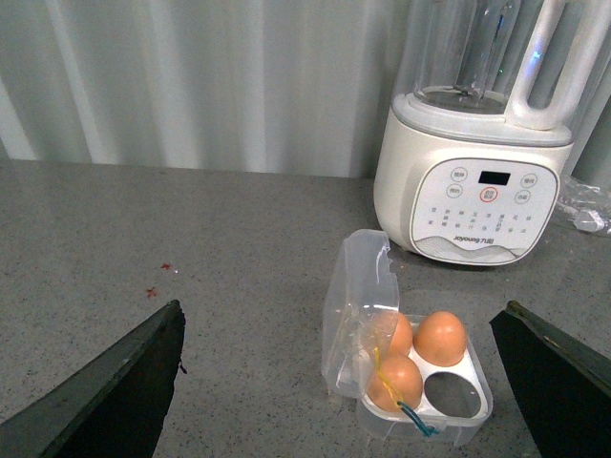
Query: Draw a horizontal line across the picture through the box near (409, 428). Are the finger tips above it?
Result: yes
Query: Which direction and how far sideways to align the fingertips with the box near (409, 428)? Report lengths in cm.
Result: right: 6.9
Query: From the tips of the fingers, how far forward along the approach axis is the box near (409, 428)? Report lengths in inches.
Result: 3.7
